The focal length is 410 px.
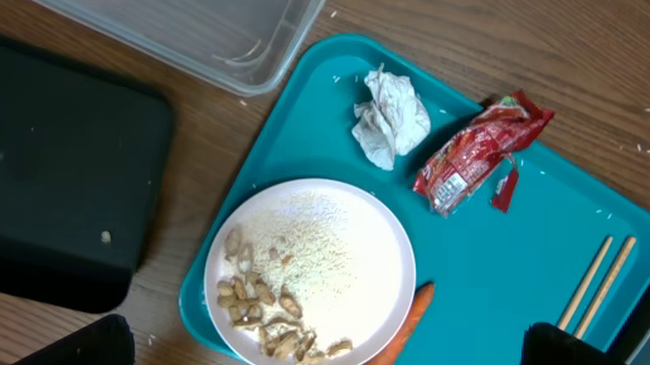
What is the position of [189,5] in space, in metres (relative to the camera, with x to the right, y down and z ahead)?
(-0.109, -0.142, 0.332)

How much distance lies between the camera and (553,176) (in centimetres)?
39.1

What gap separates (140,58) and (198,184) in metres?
0.11

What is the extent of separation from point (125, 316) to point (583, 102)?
470 millimetres

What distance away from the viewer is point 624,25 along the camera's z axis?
38.2 centimetres

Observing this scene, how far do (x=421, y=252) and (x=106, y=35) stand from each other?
0.33m

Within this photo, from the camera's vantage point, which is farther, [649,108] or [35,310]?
[649,108]

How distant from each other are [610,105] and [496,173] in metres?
0.13

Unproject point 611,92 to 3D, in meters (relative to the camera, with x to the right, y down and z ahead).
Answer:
(0.276, -0.087, 0.390)

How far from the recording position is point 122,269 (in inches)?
13.97

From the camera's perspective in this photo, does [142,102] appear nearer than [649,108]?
Yes

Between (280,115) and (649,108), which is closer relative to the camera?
(280,115)

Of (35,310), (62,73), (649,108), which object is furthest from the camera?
(649,108)

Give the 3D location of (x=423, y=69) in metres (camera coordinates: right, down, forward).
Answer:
(0.088, -0.100, 0.364)

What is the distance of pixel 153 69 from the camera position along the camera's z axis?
33.7cm

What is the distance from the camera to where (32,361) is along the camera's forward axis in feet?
0.22

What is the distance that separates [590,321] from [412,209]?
233 mm

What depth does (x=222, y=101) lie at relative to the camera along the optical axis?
1.137ft

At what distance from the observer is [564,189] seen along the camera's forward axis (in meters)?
0.40

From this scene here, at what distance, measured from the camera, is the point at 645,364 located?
383 millimetres

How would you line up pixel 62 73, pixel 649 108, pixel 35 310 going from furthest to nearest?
pixel 649 108 > pixel 35 310 > pixel 62 73

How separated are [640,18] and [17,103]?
1.813ft

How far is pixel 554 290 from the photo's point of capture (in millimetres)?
409
